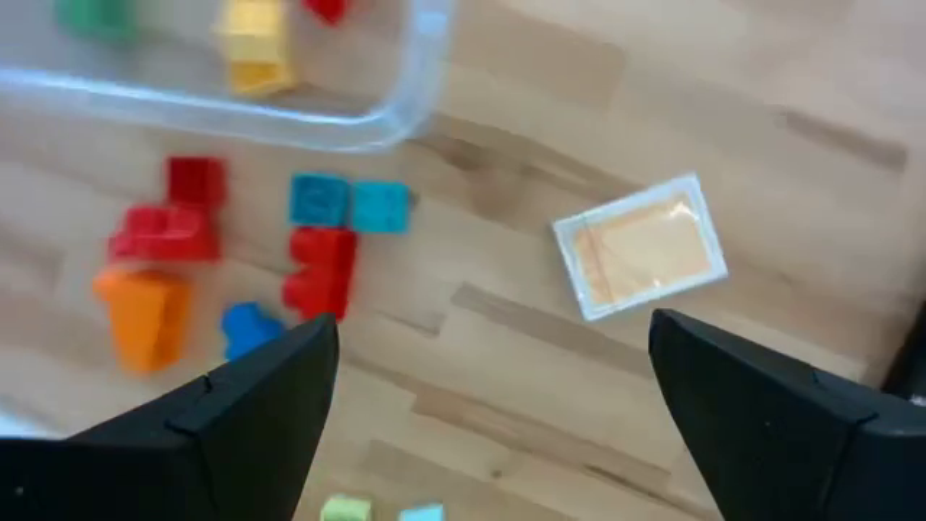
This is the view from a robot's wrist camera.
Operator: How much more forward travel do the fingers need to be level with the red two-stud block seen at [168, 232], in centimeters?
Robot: 20.0 cm
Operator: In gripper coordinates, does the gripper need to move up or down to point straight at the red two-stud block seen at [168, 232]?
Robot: Down
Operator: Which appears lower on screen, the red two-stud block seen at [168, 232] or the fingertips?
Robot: The fingertips
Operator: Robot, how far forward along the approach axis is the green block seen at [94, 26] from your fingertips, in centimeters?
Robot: 23.5 cm
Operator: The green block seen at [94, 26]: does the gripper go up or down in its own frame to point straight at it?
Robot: Up
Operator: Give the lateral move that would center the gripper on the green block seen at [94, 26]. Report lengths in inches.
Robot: Left: 9.6 in
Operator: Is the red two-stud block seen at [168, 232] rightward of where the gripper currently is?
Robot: No
